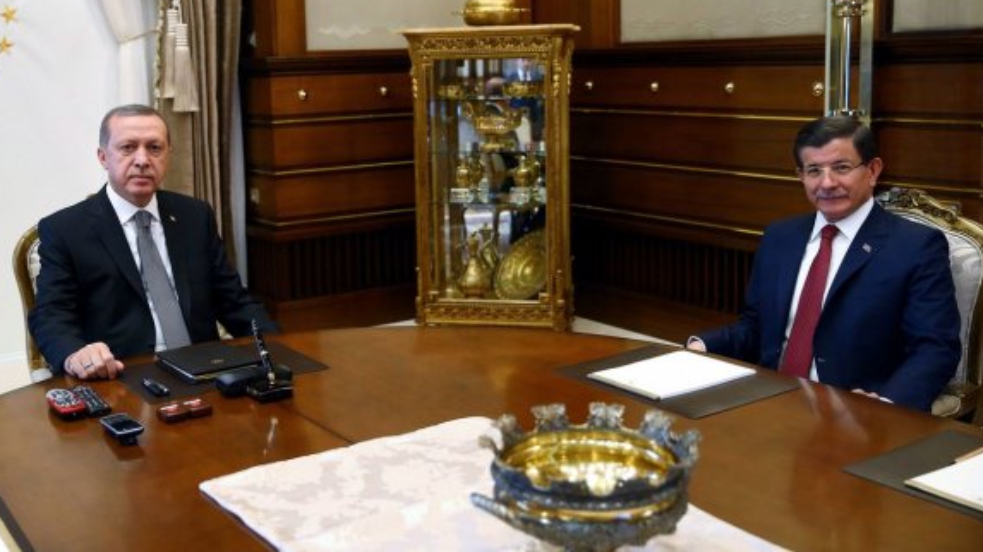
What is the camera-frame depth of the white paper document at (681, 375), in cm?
197.4
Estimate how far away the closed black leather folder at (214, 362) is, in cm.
215.6
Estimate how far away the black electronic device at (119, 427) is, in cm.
175.9
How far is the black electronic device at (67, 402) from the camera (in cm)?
190.0
